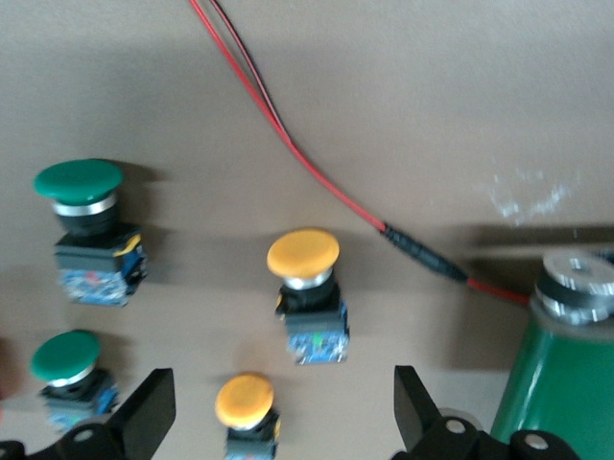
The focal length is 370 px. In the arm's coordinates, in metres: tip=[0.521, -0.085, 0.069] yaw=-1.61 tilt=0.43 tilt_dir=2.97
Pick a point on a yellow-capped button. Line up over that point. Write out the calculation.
Yellow-capped button: pixel (303, 253)
Spot straight below the gripper: (296, 301)
Error right in the picture ≈ 0.004 m
Error up in the picture ≈ 0.028 m
Picture right, in the arm's axes = (cos(yaw), sin(yaw)) = (cos(-1.61), sin(-1.61)) = (-0.039, -0.999)
Picture up, in the arm's axes = (-sin(yaw), cos(yaw)) = (0.999, -0.039)
Move = error right × picture right + error up × picture up = 0.004 × (-0.039, -0.999) + 0.028 × (0.999, -0.039) = (0.028, -0.005) m
New position = tip + move = (0.521, -0.085) + (0.028, -0.005) = (0.549, -0.090) m
Length of the move = √(0.028² + (-0.005)²) = 0.028 m
Already lined up (within 0.02 m)? 0.028 ≥ 0.02, so no
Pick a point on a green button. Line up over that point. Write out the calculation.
Green button: pixel (78, 182)
Spot straight below the gripper: (296, 301)
Error right in the picture ≈ -0.106 m
Error up in the picture ≈ 0.070 m
Picture right, in the arm's axes = (cos(yaw), sin(yaw)) = (cos(-1.61), sin(-1.61)) = (-0.039, -0.999)
Picture up, in the arm's axes = (-sin(yaw), cos(yaw)) = (0.999, -0.039)
Move = error right × picture right + error up × picture up = -0.106 × (-0.039, -0.999) + 0.070 × (0.999, -0.039) = (0.074, 0.103) m
New position = tip + move = (0.521, -0.085) + (0.074, 0.103) = (0.595, 0.018) m
Length of the move = √(0.074² + 0.103²) = 0.127 m
Already lined up (within 0.02 m)? 0.127 ≥ 0.02, so no
